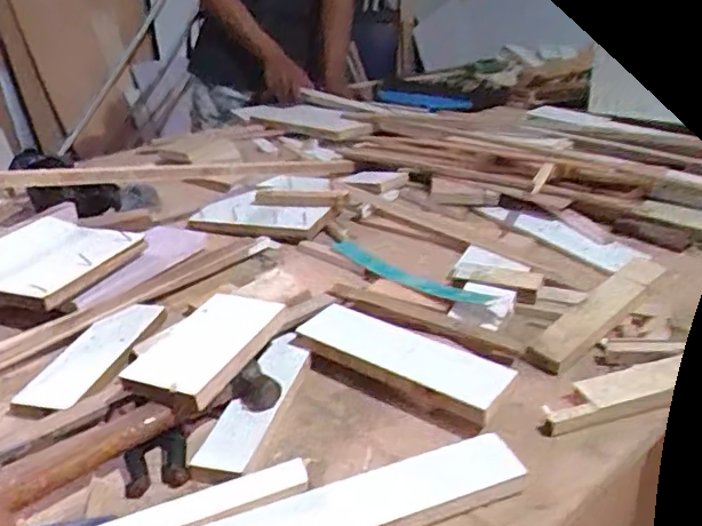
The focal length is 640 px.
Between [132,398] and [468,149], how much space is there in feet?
2.270

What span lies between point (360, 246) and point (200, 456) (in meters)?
0.442

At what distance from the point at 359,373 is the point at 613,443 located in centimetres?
22.7

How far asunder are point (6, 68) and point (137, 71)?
482 mm

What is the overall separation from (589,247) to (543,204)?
0.104 meters

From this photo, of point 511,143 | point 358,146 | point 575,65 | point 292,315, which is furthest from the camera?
point 575,65

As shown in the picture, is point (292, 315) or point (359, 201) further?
point (359, 201)

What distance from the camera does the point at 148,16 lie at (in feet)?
8.494

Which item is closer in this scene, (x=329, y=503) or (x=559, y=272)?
(x=329, y=503)

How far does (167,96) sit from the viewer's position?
2.543m

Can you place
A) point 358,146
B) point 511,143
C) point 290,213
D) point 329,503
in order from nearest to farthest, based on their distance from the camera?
1. point 329,503
2. point 290,213
3. point 511,143
4. point 358,146

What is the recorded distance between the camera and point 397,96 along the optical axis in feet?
4.430

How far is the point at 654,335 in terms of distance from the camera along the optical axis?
0.638 meters

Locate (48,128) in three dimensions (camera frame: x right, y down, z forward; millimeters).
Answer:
(-1140, -506, 2424)

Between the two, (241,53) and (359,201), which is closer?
(359,201)

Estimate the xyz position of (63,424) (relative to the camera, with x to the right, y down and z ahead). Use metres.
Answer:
(-0.249, 0.140, 0.556)

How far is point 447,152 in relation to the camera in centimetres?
107.5

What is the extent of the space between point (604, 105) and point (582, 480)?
89.5 centimetres

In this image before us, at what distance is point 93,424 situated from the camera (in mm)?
555

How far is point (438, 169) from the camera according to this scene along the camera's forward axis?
3.398 feet

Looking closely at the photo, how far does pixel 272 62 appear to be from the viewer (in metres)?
1.470

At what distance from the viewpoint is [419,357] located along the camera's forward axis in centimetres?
59.5

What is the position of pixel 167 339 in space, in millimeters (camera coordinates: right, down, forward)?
(-176, 73, 616)
